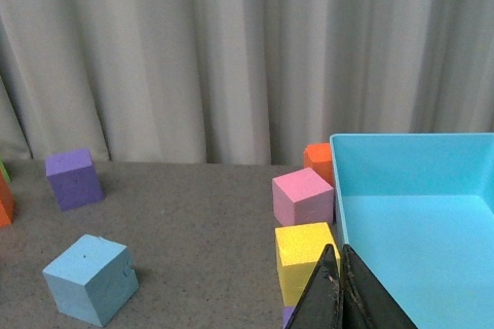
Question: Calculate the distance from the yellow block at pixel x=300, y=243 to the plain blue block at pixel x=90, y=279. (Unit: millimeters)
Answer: approx. 210 mm

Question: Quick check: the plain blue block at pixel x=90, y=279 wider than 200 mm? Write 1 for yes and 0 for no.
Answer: 0

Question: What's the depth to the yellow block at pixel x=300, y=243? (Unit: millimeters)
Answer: approx. 435 mm

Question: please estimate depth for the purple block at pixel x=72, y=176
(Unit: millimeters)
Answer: approx. 578 mm

